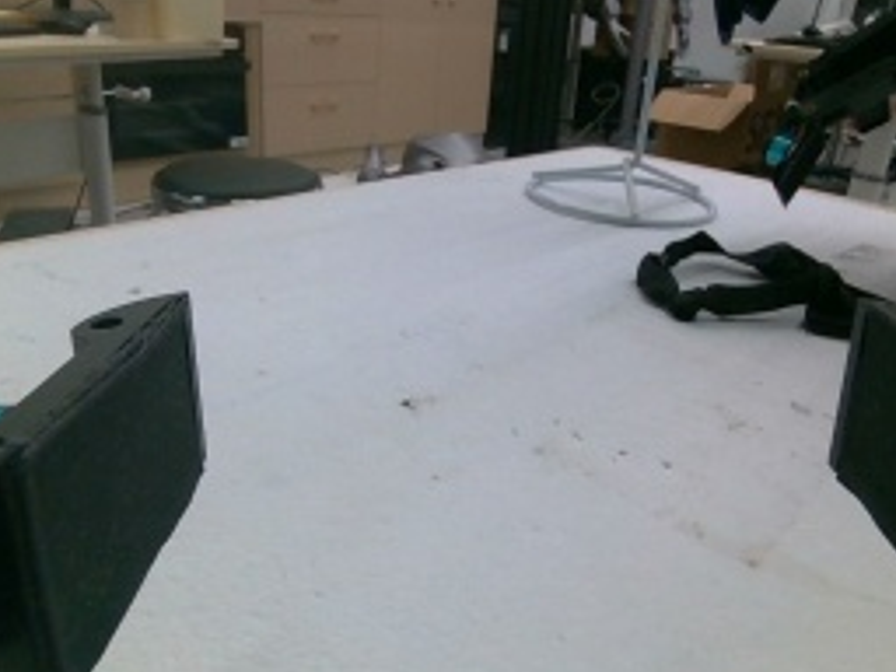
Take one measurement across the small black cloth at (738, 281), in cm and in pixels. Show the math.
True size ≈ 11.0 cm
Endpoints: (638, 270), (874, 297)
Apparent size = sqrt((874 - 638)^2 + (297 - 270)^2) = 238 px
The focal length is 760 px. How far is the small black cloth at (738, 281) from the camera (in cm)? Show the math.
Distance = focal length * true size / apparent size = 760 * 11.0 / 238 = 35.1 cm
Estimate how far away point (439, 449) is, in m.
0.242
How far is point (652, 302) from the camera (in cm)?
37.0
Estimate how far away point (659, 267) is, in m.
0.382
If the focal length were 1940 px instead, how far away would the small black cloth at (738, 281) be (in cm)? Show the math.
Distance = focal length * true size / apparent size = 1940 * 11.0 / 238 = 89.7 cm
